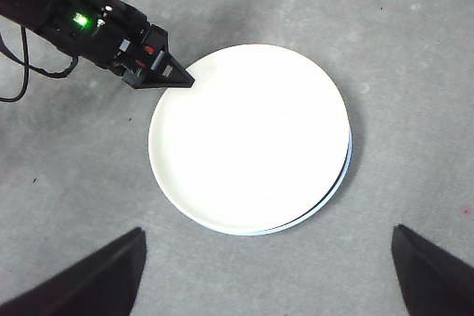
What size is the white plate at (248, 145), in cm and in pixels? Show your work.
True size ≈ 21.0 cm
Opposite edges: (179, 210), (320, 70)
Apparent size = √((320 - 179)² + (210 - 70)²) = 199 px
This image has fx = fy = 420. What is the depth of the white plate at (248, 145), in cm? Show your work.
Distance = focal length · true size / apparent size = 420 · 21.0 / 199 = 44.3 cm
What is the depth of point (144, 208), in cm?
43.5
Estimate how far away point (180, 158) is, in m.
0.447
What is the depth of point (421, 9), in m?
0.523
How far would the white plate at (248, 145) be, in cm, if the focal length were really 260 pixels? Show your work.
Distance = focal length · true size / apparent size = 260 · 21.0 / 199 = 27.4 cm
